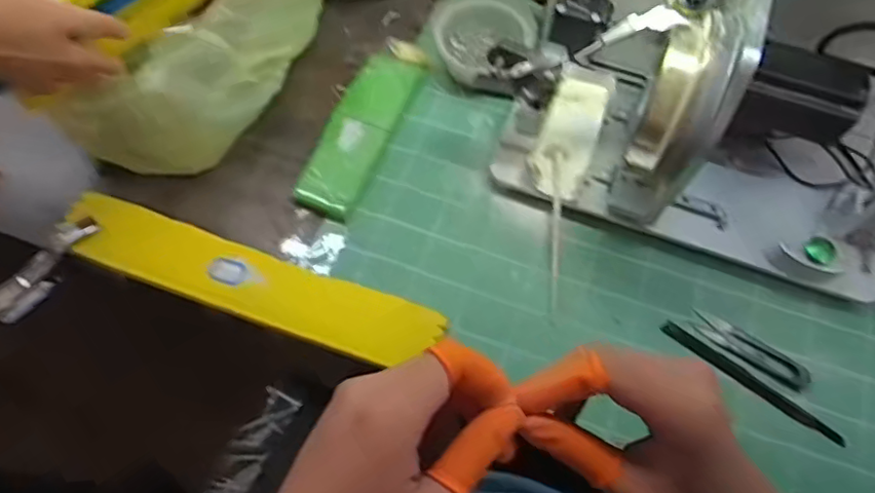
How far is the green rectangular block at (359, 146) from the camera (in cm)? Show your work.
Edges: (397, 58), (315, 211)
Real size across the view ≈ 17.0 cm
Size in the image = sqrt((397 - 315)^2 + (211 - 58)^2) = 174 px
Focal length ≈ 620 px
Distance = focal length * real size / size in the image = 620 * 17.0 / 174 = 60.6 cm
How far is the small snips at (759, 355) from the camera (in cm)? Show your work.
Edges: (694, 313), (811, 381)
Real size across the view ≈ 11.3 cm
Size in the image = sqrt((811 - 694)^2 + (381 - 313)^2) = 135 px
Distance = focal length * real size / size in the image = 620 * 11.3 / 135 = 51.9 cm
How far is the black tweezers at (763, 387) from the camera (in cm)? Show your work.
Edges: (664, 324), (845, 445)
Real size across the view ≈ 17.9 cm
Size in the image = sqrt((845 - 664)^2 + (445 - 324)^2) = 218 px
Distance = focal length * real size / size in the image = 620 * 17.9 / 218 = 50.9 cm
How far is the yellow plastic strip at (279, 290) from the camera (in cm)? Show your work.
Edges: (67, 217), (428, 345)
Real size across the view ≈ 32.7 cm
Size in the image = sqrt((428 - 67)^2 + (345 - 217)^2) = 383 px
Distance = focal length * real size / size in the image = 620 * 32.7 / 383 = 52.9 cm
